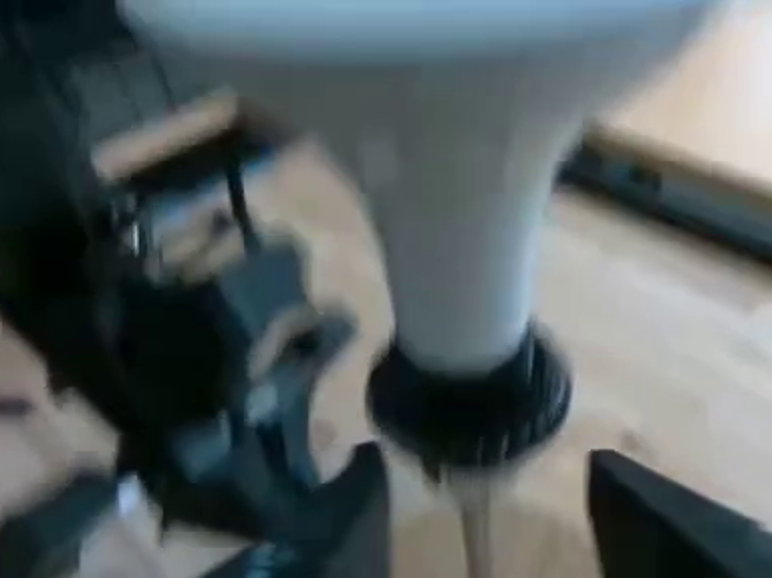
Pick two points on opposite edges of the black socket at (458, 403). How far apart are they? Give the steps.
Physical size ≈ 5.0 cm
Opposite edges: (372, 414), (570, 391)
Size in pixels = √((570 - 372)² + (414 - 391)²) = 199 px
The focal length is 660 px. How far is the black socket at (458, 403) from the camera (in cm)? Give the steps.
Depth = focal length × physical size / size in pixels = 660 × 5.0 / 199 = 16.6 cm
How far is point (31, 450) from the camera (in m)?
0.432
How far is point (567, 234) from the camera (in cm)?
54.5
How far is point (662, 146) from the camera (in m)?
0.665
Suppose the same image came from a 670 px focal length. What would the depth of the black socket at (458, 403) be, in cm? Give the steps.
Depth = focal length × physical size / size in pixels = 670 × 5.0 / 199 = 16.8 cm
